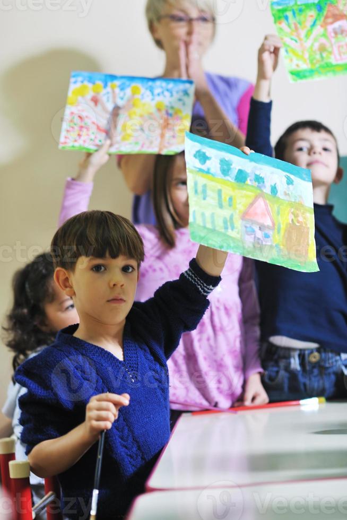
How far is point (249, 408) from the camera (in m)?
2.83
